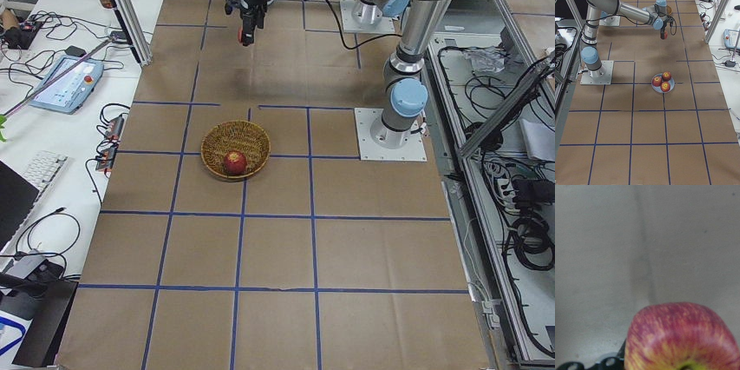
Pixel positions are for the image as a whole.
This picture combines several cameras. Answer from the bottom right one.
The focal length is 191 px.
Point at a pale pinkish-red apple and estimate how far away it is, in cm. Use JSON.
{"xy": [682, 337], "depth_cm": 10.2}
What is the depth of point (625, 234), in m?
0.231
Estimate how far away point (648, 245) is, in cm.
23.2
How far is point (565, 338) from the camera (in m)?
0.228
